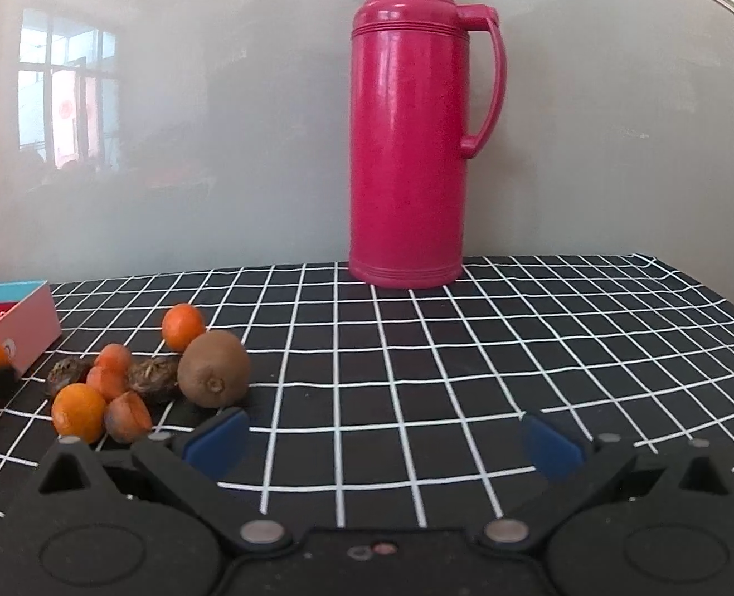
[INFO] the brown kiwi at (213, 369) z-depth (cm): 24
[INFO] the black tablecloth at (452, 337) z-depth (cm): 35
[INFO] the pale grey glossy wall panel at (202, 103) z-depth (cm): 47
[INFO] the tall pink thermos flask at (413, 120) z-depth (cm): 39
